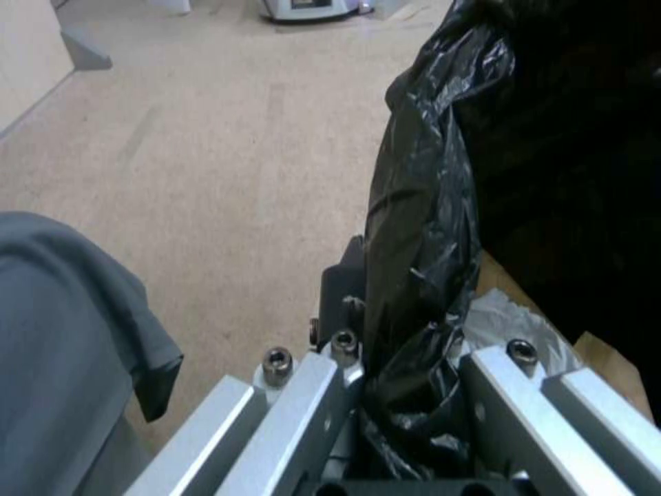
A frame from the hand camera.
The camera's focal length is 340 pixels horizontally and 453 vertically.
How far is pixel (175, 357) from me, looking through this camera?
a: 13.4 cm b: 28.0 cm c: 19.4 cm d: 9.3 cm
b: 28.0 cm
How distant is pixel (175, 357) from pixel (100, 259)?
a: 16.6 cm b: 8.0 cm
b: 8.0 cm
What's the depth of pixel (100, 259) in this frame?
a: 7.4 cm b: 25.0 cm c: 13.6 cm
b: 25.0 cm
